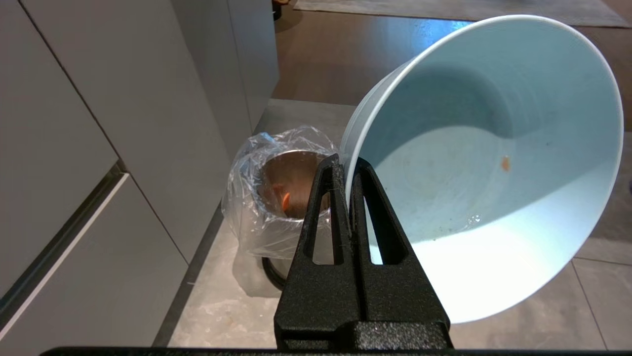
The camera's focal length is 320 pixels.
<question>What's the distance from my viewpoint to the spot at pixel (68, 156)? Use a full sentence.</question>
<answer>Seen from the camera, the spot at pixel (68, 156) lies at a depth of 39.6 centimetres.</answer>
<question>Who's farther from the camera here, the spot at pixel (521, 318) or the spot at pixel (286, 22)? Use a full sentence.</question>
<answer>Out of the spot at pixel (521, 318) and the spot at pixel (286, 22), the one further from the camera is the spot at pixel (286, 22).</answer>
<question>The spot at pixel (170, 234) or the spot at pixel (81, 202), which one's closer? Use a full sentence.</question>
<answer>Looking at the spot at pixel (81, 202) and the spot at pixel (170, 234), the camera sits closer to the spot at pixel (81, 202).</answer>
